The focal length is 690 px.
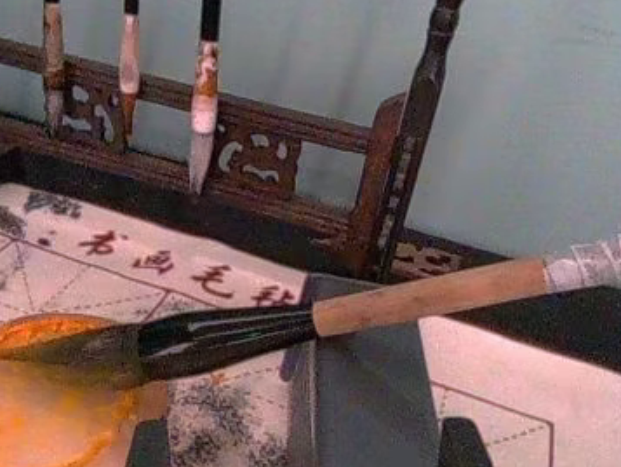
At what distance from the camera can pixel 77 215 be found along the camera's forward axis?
41.4 cm

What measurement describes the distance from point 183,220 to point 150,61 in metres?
0.13

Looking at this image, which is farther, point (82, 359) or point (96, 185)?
point (96, 185)

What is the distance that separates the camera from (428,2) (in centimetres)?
39.9

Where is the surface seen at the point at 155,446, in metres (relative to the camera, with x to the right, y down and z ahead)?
(-0.035, 0.047, 0.151)

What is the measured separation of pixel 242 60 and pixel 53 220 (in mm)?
161

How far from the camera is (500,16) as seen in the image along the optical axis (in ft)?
1.28

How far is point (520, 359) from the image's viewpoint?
1.194 feet

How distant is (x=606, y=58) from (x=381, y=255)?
0.578 ft

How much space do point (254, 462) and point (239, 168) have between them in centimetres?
14.5

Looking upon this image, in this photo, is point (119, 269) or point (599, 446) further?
point (119, 269)

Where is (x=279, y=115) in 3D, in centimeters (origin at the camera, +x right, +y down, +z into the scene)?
(-1.5, -5.6, 32.8)

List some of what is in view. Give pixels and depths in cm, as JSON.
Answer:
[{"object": "grey block", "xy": [364, 438], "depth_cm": 22.6}]

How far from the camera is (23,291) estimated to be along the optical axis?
1.155 feet

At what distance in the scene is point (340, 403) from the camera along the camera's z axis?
23.8 centimetres

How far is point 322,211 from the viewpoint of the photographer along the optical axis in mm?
346

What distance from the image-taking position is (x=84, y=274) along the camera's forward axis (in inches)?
14.56

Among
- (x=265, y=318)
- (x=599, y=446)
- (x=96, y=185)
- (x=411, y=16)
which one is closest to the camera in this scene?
(x=265, y=318)
